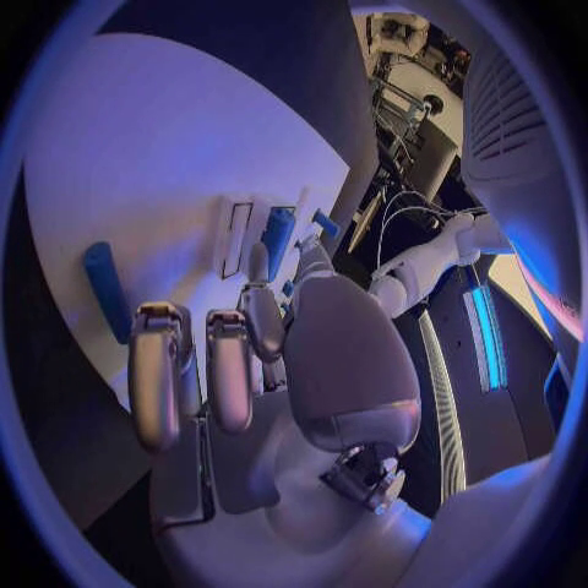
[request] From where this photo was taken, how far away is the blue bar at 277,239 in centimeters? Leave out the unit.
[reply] 14.2
